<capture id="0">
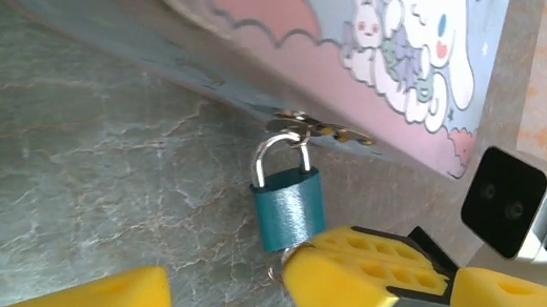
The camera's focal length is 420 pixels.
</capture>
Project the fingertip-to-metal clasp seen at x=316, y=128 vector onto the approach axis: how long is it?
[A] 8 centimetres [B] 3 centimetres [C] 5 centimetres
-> C
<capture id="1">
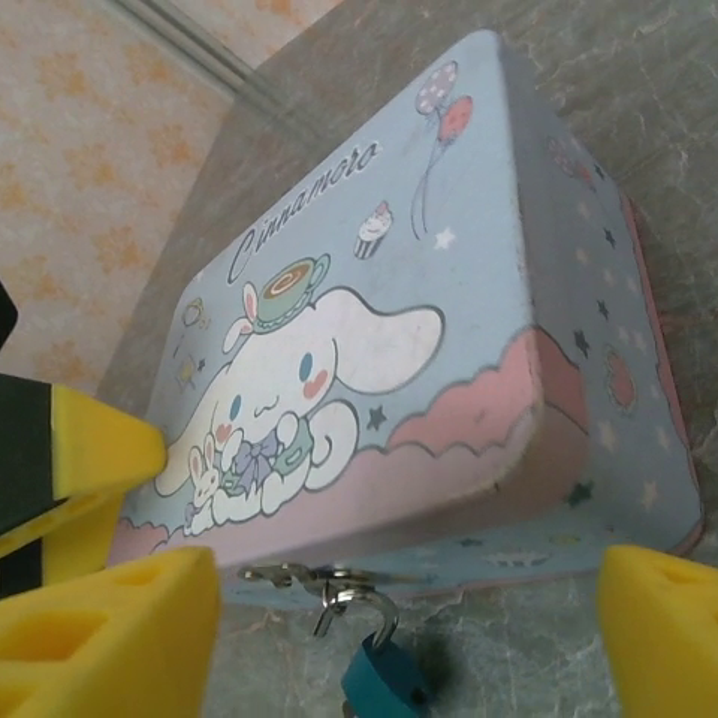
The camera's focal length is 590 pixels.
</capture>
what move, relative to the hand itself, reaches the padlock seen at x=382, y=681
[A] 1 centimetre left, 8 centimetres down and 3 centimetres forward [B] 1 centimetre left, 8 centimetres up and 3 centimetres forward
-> A
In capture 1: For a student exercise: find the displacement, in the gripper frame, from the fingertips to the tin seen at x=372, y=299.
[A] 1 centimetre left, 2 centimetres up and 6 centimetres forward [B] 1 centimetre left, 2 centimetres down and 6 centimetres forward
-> A
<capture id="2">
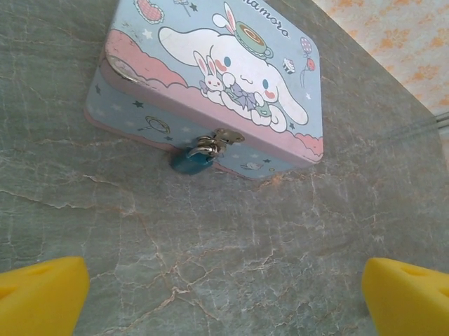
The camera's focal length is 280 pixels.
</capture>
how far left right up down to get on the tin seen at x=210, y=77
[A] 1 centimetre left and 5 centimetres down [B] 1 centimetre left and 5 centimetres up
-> B
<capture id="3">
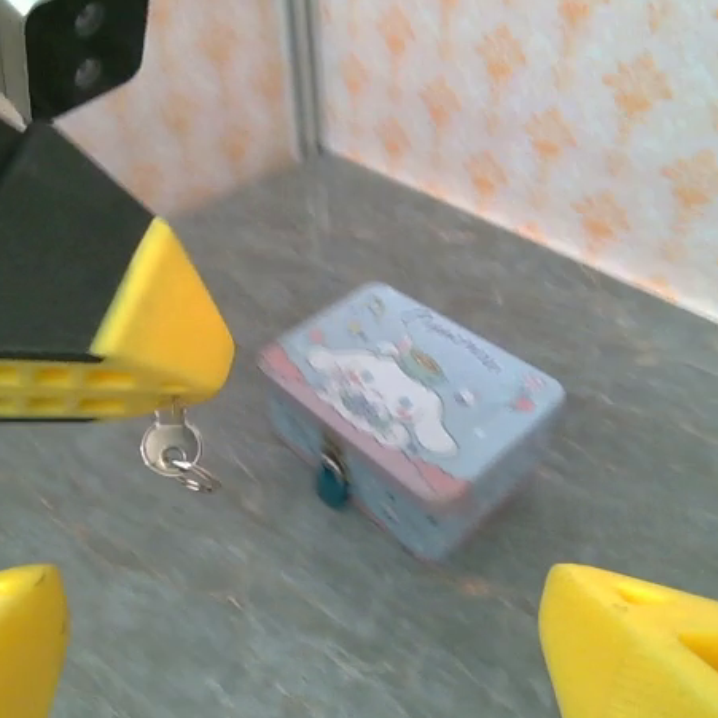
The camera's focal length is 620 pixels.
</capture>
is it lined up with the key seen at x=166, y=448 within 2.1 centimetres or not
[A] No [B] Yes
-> A
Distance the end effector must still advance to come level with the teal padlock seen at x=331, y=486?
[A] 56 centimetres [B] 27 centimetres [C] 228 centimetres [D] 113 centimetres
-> B
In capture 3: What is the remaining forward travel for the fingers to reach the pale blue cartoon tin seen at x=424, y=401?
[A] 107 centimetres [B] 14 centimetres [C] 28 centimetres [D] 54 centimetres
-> C
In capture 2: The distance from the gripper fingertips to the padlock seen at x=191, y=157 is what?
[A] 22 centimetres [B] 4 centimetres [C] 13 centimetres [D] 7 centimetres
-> C
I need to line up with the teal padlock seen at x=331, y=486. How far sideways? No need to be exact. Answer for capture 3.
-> 2 centimetres right.
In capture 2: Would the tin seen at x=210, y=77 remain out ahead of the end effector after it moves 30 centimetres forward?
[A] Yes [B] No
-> B
